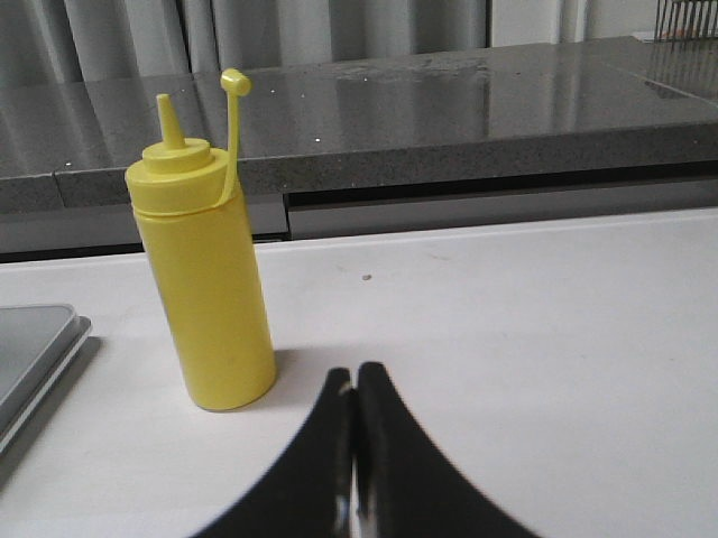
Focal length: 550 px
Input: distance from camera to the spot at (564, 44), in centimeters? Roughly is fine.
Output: That's 102 centimeters.
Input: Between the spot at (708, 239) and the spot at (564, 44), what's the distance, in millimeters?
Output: About 618 millimeters, straight-line.
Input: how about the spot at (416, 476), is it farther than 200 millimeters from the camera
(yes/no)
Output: No.
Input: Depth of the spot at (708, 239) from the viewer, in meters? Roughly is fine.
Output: Close to 0.52 meters.
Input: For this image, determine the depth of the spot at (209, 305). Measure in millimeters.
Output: Approximately 333 millimeters.
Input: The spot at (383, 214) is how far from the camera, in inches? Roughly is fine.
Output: The camera is 23 inches from the spot at (383, 214).
